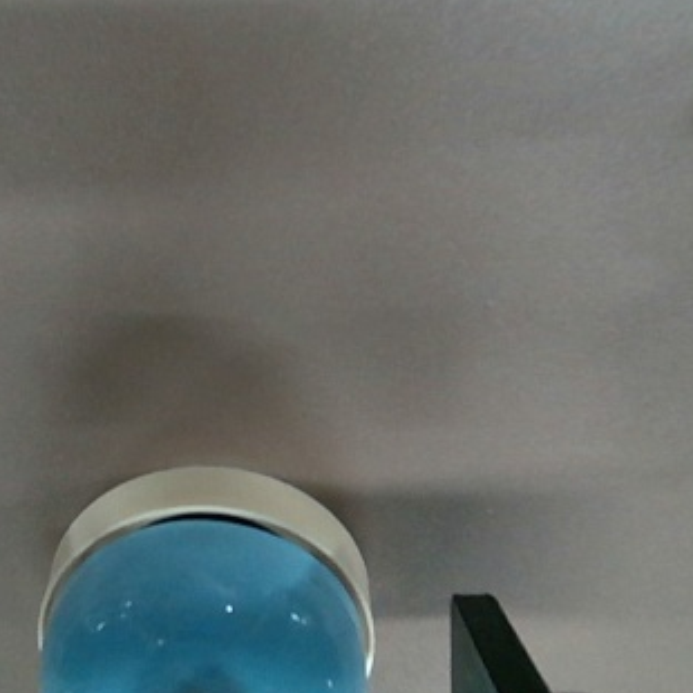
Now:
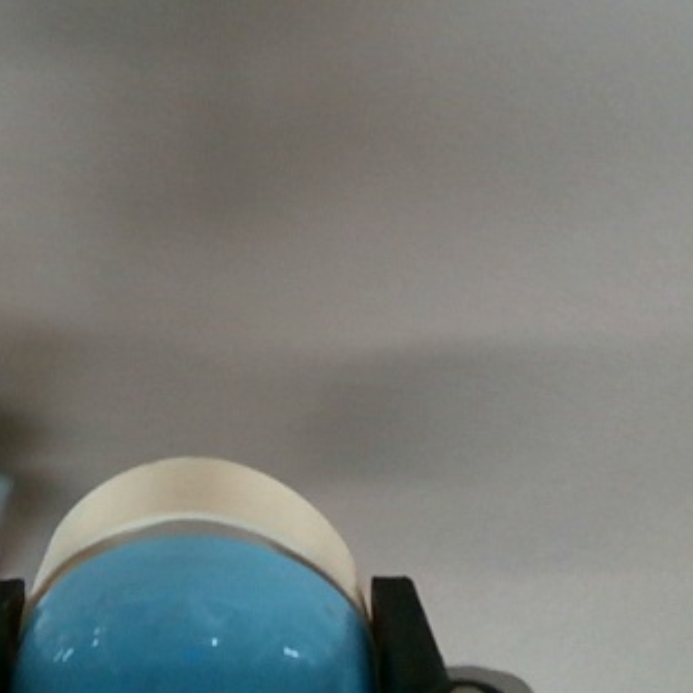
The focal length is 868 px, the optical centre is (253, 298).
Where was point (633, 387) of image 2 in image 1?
[327, 447]
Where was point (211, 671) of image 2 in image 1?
moved
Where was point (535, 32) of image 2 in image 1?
[154, 16]
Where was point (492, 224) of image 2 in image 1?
[137, 249]
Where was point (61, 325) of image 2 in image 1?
out of view
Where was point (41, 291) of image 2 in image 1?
out of view
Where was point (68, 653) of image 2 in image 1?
moved
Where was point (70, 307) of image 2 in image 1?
out of view
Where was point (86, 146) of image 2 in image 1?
out of view
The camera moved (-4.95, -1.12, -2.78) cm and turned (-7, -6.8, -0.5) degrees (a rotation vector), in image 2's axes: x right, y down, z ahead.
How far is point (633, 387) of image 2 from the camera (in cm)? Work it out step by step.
Match in image 1: (327, 447)
Lens distortion: small
With the camera's turn undone = (327, 447) rotated by (7, 6.8, 0.5) degrees = (430, 342)
Parallax in x = 430 - 633 = -203 px
Pixels from centre = 430 - 253 = 177 px
Depth = (focal length * move right - pixels from centre * move ahead) / parallax = (868 * (-4.95) - 177 * (-2.78)) / (-203) = (-4296.6 - (-492.06)) / (-203) = -3804.54 / (-203) = 18.7 cm
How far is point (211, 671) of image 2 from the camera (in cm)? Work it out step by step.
Match in image 1: it moved, so can't triangulate
Depth: about 11.5 cm
